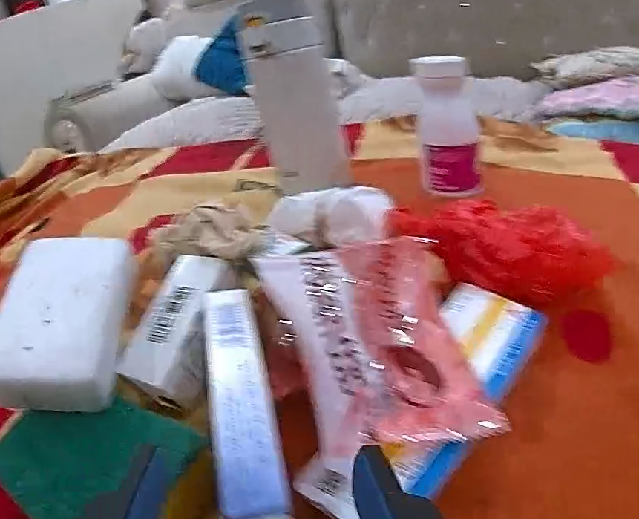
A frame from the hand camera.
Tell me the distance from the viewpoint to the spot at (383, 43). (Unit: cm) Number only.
147.9
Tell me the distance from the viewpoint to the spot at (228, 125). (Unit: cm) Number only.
131.0
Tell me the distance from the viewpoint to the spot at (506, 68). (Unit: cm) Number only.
130.4
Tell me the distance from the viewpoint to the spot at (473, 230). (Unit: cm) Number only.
21.3
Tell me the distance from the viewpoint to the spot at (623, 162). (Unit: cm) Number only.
37.1
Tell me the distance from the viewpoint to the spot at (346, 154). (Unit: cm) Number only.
38.3
